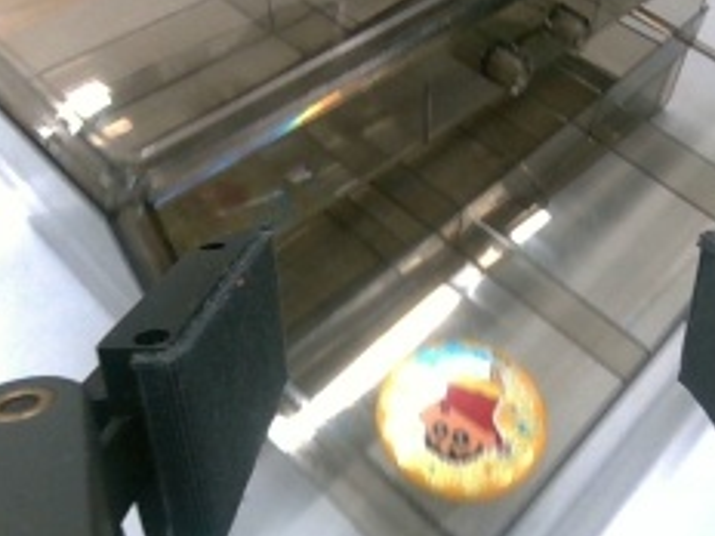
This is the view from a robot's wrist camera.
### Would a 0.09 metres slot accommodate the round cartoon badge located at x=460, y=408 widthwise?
yes

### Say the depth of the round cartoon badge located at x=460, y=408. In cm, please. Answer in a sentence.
Relative to the camera, the round cartoon badge located at x=460, y=408 sits at a depth of 17 centimetres.

